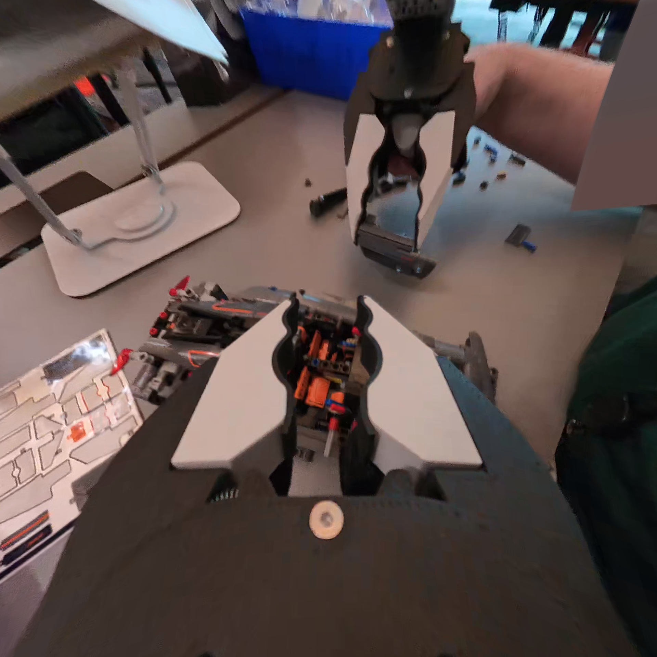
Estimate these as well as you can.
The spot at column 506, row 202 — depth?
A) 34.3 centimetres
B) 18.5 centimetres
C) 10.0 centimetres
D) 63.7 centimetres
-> A)
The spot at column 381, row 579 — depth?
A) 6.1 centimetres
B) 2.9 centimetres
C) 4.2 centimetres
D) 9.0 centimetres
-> C)
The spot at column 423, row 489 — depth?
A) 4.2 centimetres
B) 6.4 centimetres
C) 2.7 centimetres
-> B)
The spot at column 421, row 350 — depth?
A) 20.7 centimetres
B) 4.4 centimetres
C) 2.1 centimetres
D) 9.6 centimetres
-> D)
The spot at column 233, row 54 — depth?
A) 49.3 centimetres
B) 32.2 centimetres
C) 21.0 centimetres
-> A)
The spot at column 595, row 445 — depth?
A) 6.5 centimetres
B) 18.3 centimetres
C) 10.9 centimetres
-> B)
